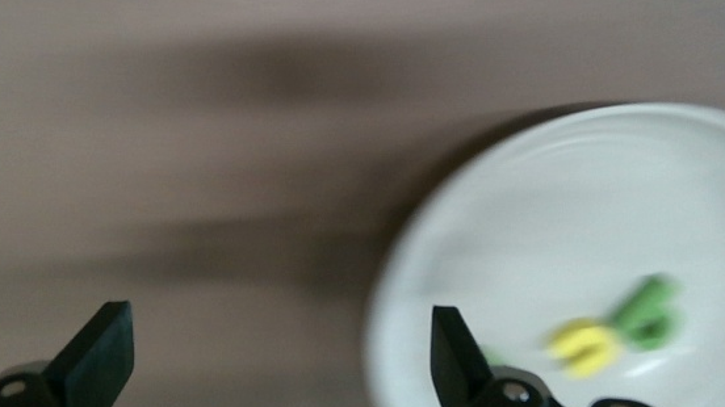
Tell me the width of the green letter seen at x=648, y=313 in the real world. Report lengths in centimetres. 3.3
Not the pixel distance, the real one: how far is the yellow letter seen at x=582, y=343 from the green letter seen at x=648, y=313 (centimetres)? 3.2
Along the viewing direction, how far away is the beige plate (centimetres)? 22.0
